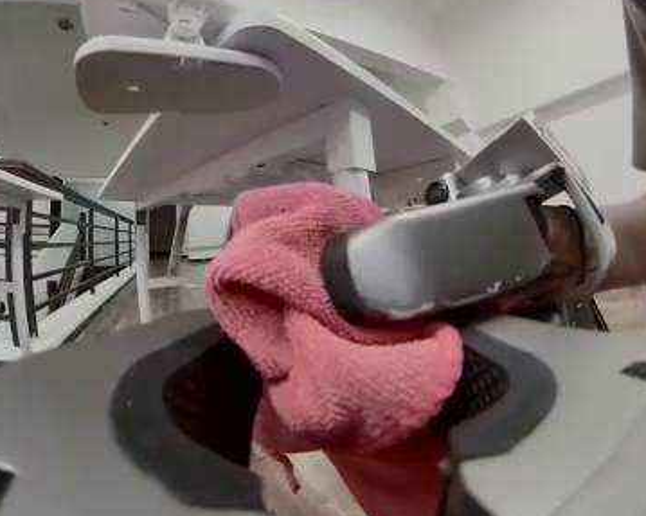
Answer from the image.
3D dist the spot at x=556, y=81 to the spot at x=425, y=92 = 4.7ft
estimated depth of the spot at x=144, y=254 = 2.4ft
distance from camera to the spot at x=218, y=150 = 1.0ft
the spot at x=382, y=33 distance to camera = 6.1ft
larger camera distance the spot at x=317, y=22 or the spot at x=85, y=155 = The spot at x=85, y=155
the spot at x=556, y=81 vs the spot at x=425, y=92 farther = The spot at x=425, y=92
